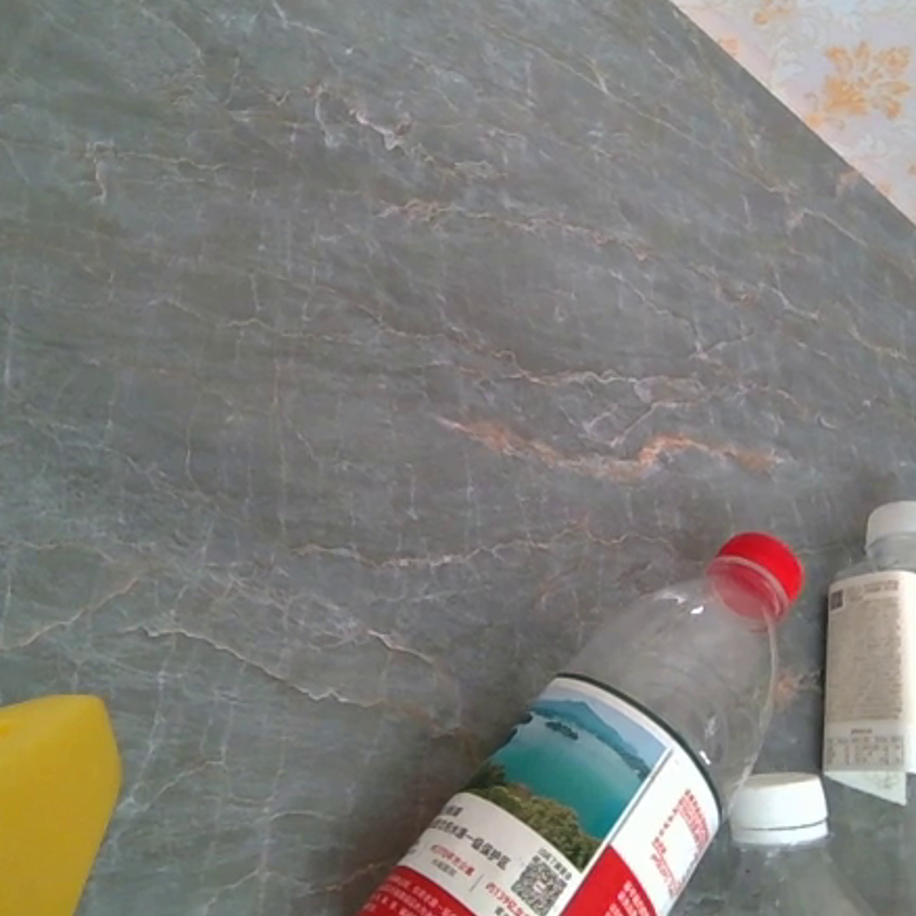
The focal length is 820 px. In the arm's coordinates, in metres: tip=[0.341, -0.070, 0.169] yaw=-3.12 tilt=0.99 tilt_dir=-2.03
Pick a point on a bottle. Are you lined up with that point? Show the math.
Bottle: at (579, 829)
Spot straight below the gripper: (188, 755)
Offset right in the picture ≈ 0.085 m
Offset up in the picture ≈ -0.018 m
Picture right, in the arm's axes = (cos(yaw), sin(yaw)) = (cos(-3.12), sin(-3.12)) = (-1.000, -0.022)
Picture up, in the arm's axes = (-sin(yaw), cos(yaw)) = (0.022, -1.000)
Move = offset right × picture right + offset up × picture up = 0.085 × (-1.000, -0.022) + (-0.018) × (0.022, -1.000) = (-0.085, 0.016) m
Goal = tip + move = (0.341, -0.070) + (-0.085, 0.016) = (0.256, -0.054) m
Distance to move = √((-0.085)² + 0.016²) = 0.086 m
Lined up (within 0.02 m)? 0.086 ≥ 0.02, so no
